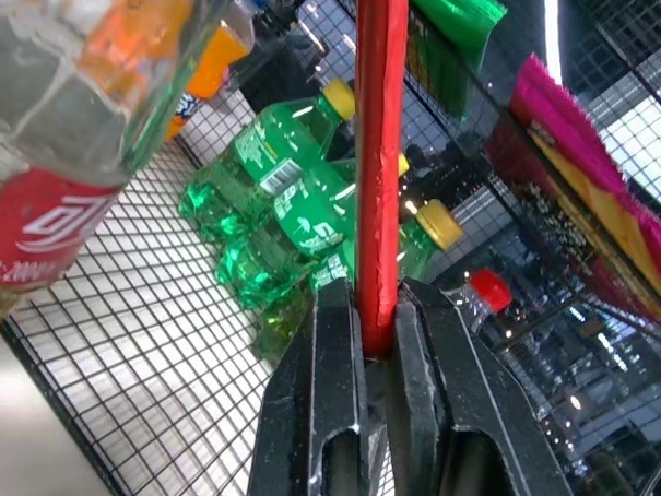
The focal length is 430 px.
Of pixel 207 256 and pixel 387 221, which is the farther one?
pixel 207 256

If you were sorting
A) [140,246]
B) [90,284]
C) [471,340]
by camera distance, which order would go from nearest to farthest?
1. [471,340]
2. [90,284]
3. [140,246]

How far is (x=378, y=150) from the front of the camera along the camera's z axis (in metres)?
0.073

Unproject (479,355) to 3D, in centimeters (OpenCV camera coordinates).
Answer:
(2.4, 1.7, 7.0)

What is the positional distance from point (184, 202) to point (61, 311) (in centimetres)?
16.0

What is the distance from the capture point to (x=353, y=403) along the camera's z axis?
0.060 meters

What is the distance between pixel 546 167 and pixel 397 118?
0.500 feet

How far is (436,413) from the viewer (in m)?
0.061

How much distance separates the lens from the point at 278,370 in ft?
0.227

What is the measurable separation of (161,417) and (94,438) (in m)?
0.037

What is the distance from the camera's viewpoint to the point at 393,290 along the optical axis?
0.075m

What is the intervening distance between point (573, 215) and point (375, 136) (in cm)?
19.2

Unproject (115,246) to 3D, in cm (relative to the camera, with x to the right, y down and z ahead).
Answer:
(-12.7, -0.1, 25.2)

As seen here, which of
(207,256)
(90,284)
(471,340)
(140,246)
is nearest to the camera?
(471,340)

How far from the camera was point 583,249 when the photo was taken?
0.258 meters

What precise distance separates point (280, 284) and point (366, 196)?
0.249 m

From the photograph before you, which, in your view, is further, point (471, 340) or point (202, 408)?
point (202, 408)

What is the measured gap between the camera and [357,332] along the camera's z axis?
0.238 ft

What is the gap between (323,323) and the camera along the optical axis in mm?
74

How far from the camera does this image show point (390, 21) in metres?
0.072

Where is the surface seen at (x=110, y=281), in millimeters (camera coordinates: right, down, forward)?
(-118, 18, 230)

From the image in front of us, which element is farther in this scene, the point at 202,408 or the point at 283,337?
the point at 283,337
